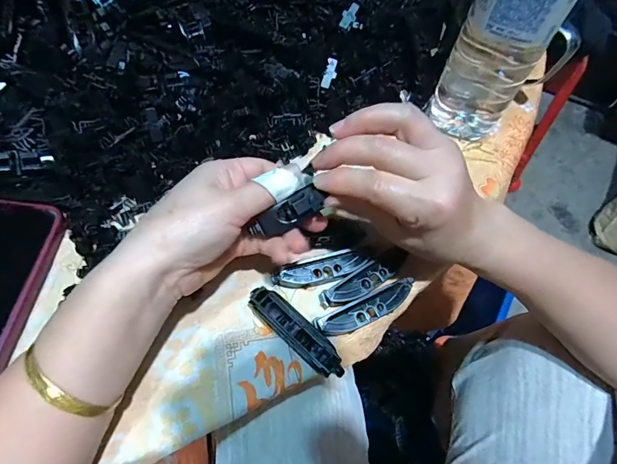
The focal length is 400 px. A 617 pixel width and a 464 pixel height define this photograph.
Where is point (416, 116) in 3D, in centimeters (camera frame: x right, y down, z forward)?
(5.9, -6.3, 22.0)

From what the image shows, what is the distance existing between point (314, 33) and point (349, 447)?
368 millimetres

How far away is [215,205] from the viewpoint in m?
0.221

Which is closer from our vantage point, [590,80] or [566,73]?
[566,73]

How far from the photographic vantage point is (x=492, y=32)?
0.284 m

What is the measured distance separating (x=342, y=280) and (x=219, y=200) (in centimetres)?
11.5

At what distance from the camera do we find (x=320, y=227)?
27.5cm

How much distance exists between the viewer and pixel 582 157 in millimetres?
1436

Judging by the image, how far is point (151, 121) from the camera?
0.326m

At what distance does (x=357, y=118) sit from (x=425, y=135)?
0.039 metres

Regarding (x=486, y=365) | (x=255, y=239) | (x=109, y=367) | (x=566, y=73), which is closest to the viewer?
(x=109, y=367)

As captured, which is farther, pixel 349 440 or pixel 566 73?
pixel 566 73

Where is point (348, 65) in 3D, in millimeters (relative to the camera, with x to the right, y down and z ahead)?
(37, -155, 374)

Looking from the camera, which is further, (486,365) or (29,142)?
(486,365)

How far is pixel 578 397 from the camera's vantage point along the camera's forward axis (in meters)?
0.314

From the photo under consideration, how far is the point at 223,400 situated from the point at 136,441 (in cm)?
5.9

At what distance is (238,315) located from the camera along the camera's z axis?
291mm

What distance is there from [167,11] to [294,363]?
0.317 metres

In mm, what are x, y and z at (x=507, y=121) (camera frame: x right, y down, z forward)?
(192, -107, 389)

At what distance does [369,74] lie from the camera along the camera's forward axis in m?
0.374

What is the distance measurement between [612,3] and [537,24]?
734 millimetres

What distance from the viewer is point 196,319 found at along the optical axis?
0.292m

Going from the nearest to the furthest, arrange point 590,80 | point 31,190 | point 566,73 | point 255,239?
point 255,239 → point 31,190 → point 566,73 → point 590,80
